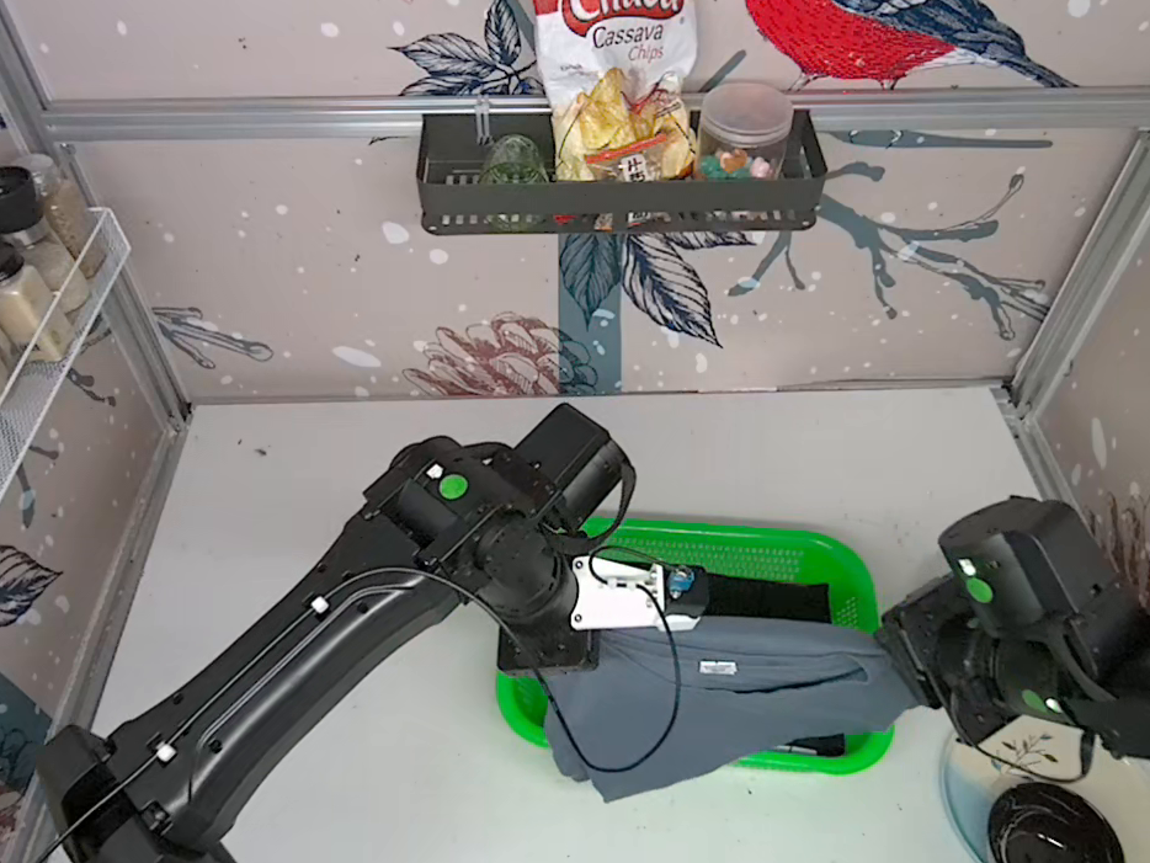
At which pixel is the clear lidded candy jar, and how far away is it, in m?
(744, 123), 0.833 m
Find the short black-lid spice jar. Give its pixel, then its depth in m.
(11, 289), 0.767 m
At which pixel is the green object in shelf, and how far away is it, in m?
(511, 165), 0.955 m
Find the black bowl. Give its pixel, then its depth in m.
(1052, 843), 0.828 m
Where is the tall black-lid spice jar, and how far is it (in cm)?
(6, 198), 79.3 cm
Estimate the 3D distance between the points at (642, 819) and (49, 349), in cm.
70.7
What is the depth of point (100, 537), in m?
1.148
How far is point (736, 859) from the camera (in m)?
0.847
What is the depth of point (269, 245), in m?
1.101
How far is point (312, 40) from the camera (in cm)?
91.6
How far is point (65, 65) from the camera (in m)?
0.917
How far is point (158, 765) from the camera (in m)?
0.421
